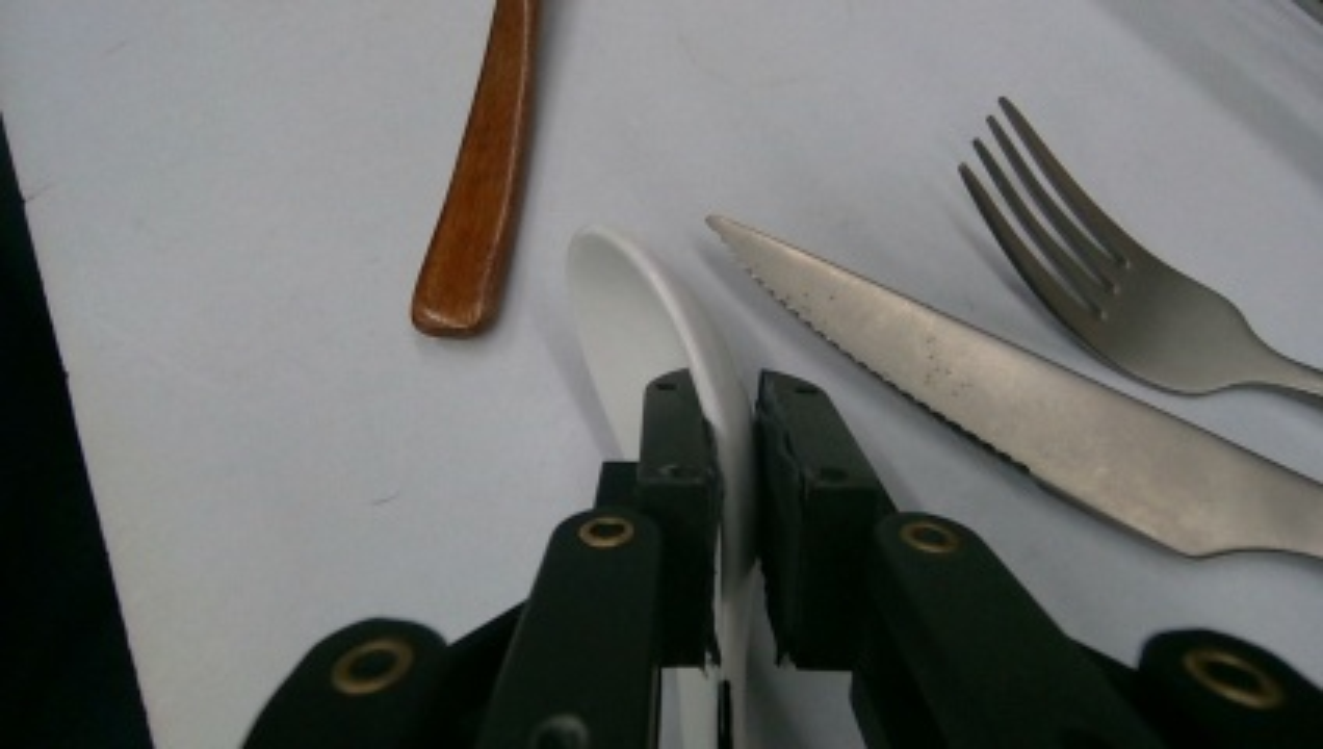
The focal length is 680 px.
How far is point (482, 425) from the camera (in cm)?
12.4
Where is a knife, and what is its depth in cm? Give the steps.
Position in the image: (1149, 472)
Endpoints: (990, 443), (1032, 353)
Size in the image = √((1032 - 990)² + (443 - 353)²) = 99 px
Physical size ≈ 1.7 cm
Depth = focal length · physical size / size in the image = 680 · 1.7 / 99 = 11.7 cm
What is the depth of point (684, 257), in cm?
13.3
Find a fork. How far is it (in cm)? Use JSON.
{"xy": [1146, 316], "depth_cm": 11.8}
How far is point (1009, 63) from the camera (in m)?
0.143
